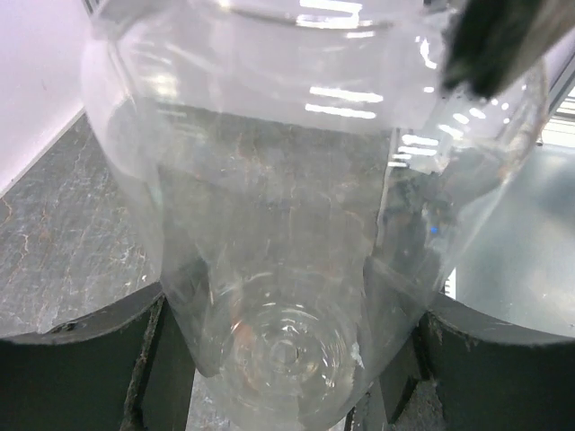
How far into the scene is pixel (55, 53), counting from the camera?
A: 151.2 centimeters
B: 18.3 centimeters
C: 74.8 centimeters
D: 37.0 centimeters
C
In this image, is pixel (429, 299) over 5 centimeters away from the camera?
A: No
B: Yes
B
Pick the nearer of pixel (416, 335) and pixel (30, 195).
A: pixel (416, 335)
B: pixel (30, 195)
A
